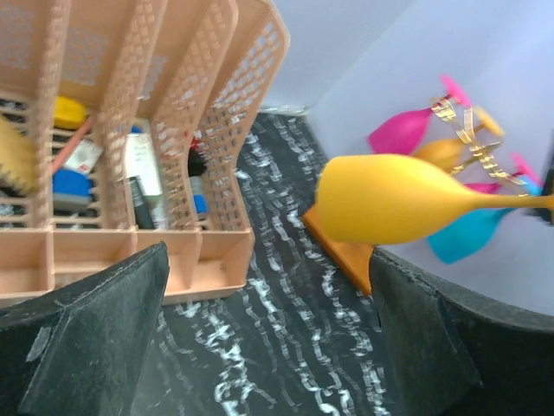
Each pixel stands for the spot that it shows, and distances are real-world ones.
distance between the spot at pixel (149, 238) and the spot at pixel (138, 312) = 29.3 cm
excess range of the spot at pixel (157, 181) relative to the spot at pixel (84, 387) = 38.3 cm
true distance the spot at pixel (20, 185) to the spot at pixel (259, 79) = 32.3 cm
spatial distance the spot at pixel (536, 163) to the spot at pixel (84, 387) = 75.8 cm
